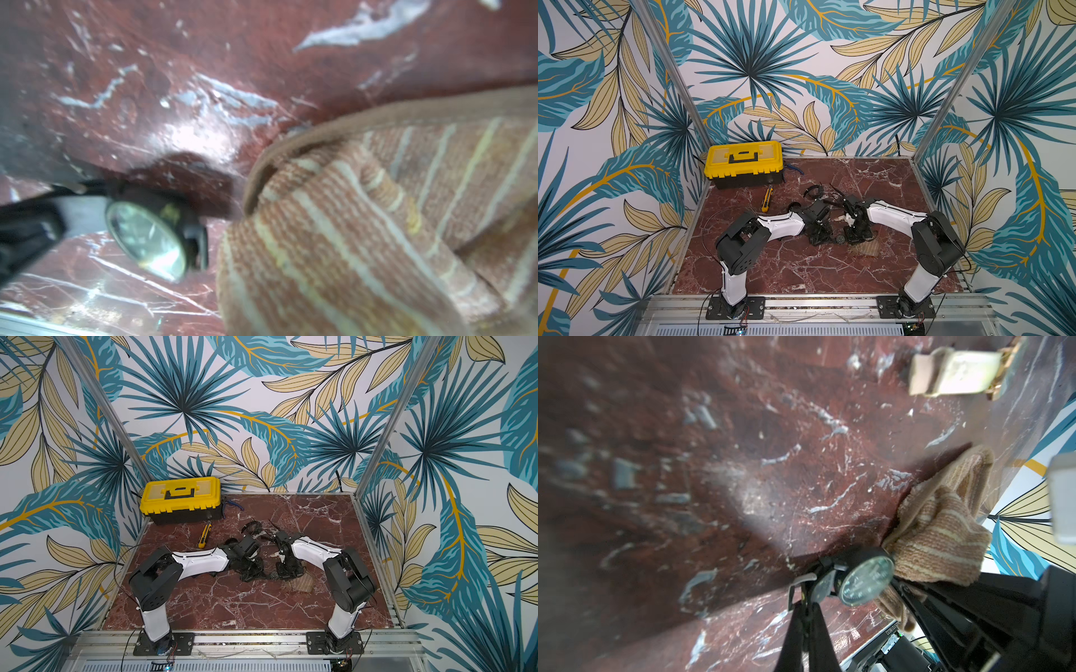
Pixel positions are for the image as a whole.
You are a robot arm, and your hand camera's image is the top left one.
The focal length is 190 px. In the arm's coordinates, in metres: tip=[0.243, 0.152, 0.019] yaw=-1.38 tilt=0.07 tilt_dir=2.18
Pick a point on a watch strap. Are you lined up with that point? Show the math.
Watch strap: at (79, 212)
Where the gripper would land: (266, 253)
Error right in the picture ~ -0.081 m
Error up in the picture ~ 0.034 m
Picture right, in the arm's axes = (cos(yaw), sin(yaw)) = (cos(-1.38), sin(-1.38)) = (0.190, -0.982)
Picture up, in the arm's axes = (-sin(yaw), cos(yaw)) = (0.982, 0.190)
Move = error right * picture right + error up * picture up = -0.081 * (0.190, -0.982) + 0.034 * (0.982, 0.190) = (0.018, 0.086) m
Goal = tip + move = (0.243, 0.152) + (0.018, 0.086) = (0.261, 0.238) m
Distance to move = sqrt(0.018**2 + 0.086**2) = 0.088 m
Lined up (within 0.02 m)? 0.088 >= 0.02, so no
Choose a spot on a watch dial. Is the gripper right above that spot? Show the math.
Watch dial: at (146, 238)
Where the gripper would land: (266, 253)
Error right in the picture ~ -0.051 m
Error up in the picture ~ 0.025 m
Picture right, in the arm's axes = (cos(yaw), sin(yaw)) = (cos(-1.38), sin(-1.38)) = (0.190, -0.982)
Picture up, in the arm's axes = (-sin(yaw), cos(yaw)) = (0.982, 0.190)
Move = error right * picture right + error up * picture up = -0.051 * (0.190, -0.982) + 0.025 * (0.982, 0.190) = (0.015, 0.055) m
Goal = tip + move = (0.243, 0.152) + (0.015, 0.055) = (0.258, 0.207) m
Distance to move = sqrt(0.015**2 + 0.055**2) = 0.057 m
Lined up (within 0.02 m)? 0.057 >= 0.02, so no
